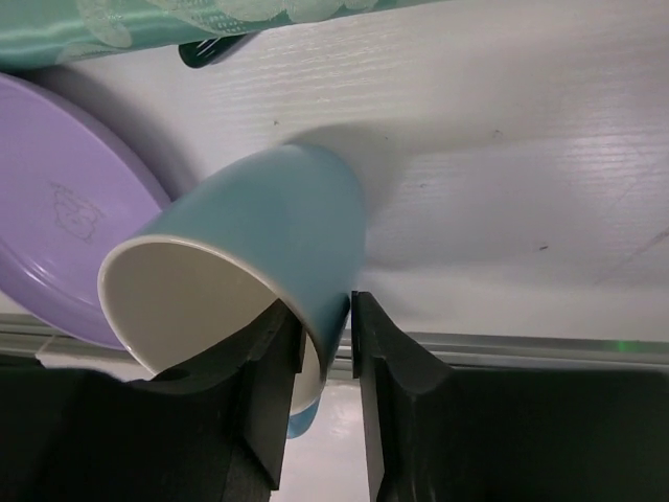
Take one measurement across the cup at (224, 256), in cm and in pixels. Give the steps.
Real size ≈ 6.8 cm
Edge pixels: (140, 231), (349, 294)
Size in pixels = sqrt((349 - 140)^2 + (294 - 231)^2) = 218 px
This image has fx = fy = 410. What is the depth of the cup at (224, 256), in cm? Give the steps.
Depth = focal length * real size / size in pixels = 410 * 6.8 / 218 = 12.8 cm
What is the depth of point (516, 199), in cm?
18.5
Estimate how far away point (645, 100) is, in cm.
15.0
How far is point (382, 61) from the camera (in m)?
0.167
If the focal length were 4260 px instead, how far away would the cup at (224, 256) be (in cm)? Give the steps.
Depth = focal length * real size / size in pixels = 4260 * 6.8 / 218 = 132.9 cm
